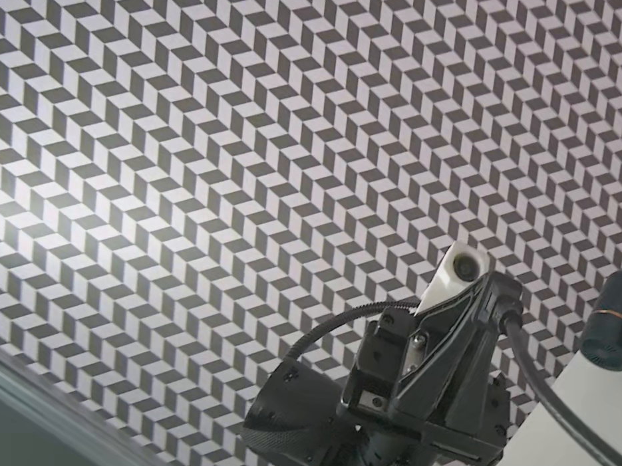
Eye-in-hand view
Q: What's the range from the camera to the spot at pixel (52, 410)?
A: 29.1 inches.
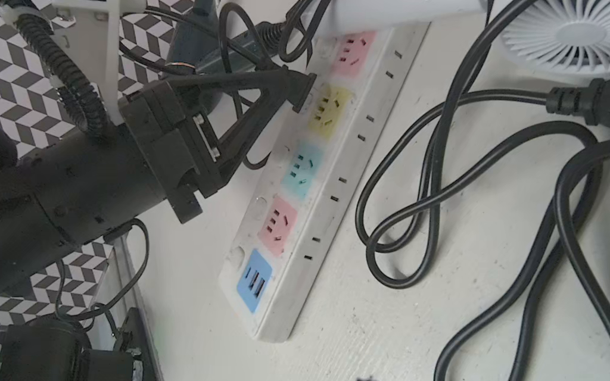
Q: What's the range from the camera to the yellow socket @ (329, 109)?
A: 10.5 inches.
